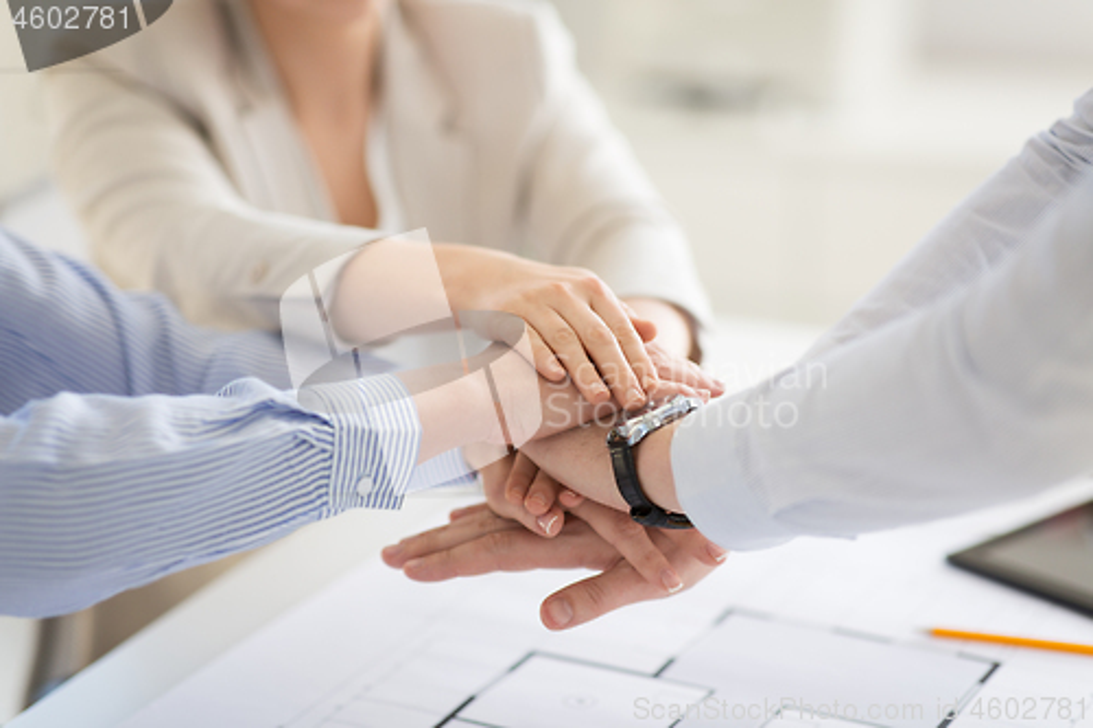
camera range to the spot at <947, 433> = 74 centimeters
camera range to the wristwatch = 87 centimeters
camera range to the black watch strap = 87 centimeters
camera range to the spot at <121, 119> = 115 centimeters
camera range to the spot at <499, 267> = 99 centimeters
